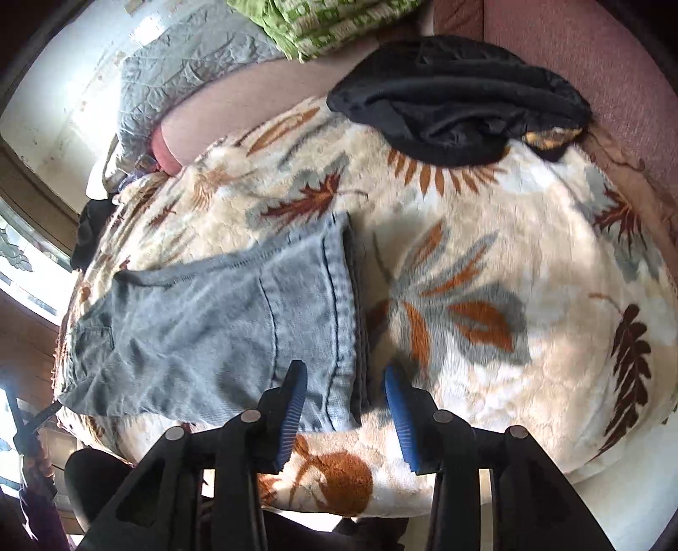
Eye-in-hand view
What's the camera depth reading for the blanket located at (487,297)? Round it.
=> Somewhere near 16 cm.
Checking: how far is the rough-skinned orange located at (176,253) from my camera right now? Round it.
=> I can't answer that: there isn't a rough-skinned orange in the photo.
